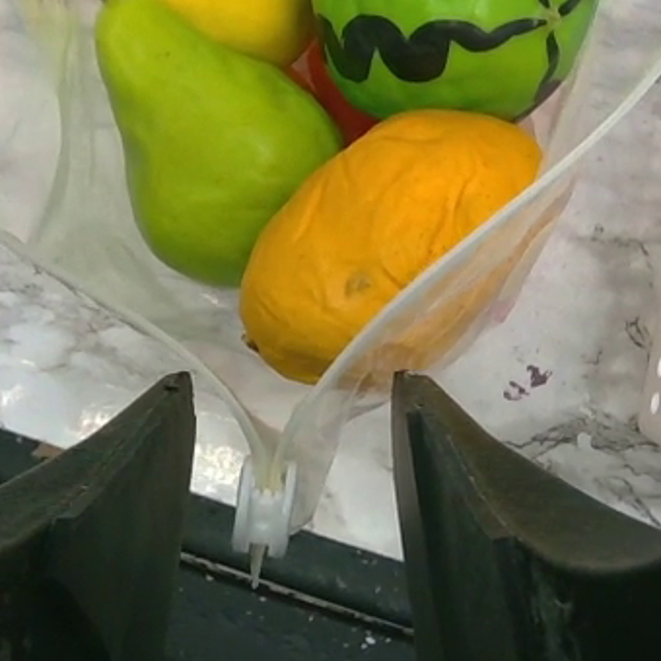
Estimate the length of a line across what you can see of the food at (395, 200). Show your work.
Actual size ≈ 8.0 cm
Edge pixels: (248, 337), (488, 116)
Size in pixels = √((488 − 248)² + (337 − 116)²) = 326 px
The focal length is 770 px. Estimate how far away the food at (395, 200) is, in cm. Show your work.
Distance from the camera = focal length × actual size ÷ size in pixels = 770 × 8.0 ÷ 326 = 18.9 cm
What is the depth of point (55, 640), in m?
0.076
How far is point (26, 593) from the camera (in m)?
0.069
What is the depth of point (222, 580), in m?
0.335
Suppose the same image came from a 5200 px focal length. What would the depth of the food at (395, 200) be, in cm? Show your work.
Distance from the camera = focal length × actual size ÷ size in pixels = 5200 × 8.0 ÷ 326 = 127.6 cm
